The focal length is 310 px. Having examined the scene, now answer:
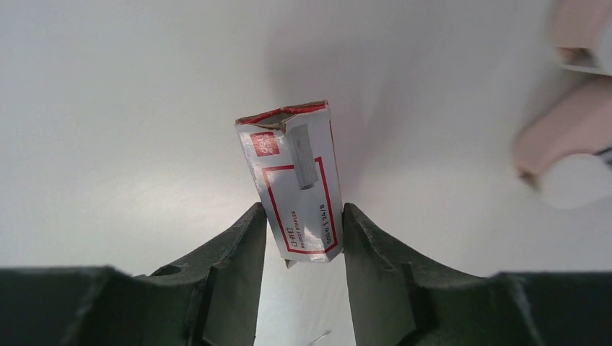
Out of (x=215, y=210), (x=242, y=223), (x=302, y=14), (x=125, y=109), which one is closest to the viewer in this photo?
(x=242, y=223)

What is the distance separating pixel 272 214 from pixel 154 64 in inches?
3.60

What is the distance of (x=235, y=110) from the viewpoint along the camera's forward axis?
154 millimetres

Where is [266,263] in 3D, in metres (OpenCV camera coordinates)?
(-0.026, 0.056, 0.194)

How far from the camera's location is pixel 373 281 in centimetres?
7.7

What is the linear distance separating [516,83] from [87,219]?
244 mm

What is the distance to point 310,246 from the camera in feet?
0.442

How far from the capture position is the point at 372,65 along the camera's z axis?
0.143 m

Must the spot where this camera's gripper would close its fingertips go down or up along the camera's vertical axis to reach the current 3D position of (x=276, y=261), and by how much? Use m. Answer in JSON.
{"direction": "down", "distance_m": 0.038}

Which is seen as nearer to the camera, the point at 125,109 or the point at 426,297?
the point at 426,297

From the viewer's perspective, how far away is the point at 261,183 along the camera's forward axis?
0.127 meters

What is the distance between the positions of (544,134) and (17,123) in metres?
0.258

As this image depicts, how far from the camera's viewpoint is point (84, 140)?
16.4cm

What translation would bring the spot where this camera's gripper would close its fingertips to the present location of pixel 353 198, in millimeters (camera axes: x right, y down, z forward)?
(26, -3, 22)

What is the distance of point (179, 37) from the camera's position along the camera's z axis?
0.141 meters

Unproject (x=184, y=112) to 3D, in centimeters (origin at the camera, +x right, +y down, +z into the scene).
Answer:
(-6.3, -3.0, 15.5)

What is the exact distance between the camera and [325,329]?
0.712 feet

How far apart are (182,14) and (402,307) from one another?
0.475 feet

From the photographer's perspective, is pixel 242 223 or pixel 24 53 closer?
pixel 242 223

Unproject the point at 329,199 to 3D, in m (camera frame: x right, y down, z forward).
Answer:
(0.008, 0.011, 0.126)

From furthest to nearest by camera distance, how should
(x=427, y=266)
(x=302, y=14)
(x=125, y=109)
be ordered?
(x=125, y=109)
(x=302, y=14)
(x=427, y=266)

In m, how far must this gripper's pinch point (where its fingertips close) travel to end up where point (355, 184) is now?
0.035

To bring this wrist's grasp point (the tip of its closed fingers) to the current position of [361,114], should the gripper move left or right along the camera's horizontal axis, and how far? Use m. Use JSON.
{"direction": "right", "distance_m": 0.028}

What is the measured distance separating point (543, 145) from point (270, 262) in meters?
0.154

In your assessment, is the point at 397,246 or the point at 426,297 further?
the point at 397,246

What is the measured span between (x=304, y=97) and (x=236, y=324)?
105 mm

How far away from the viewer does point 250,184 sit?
17.1 centimetres
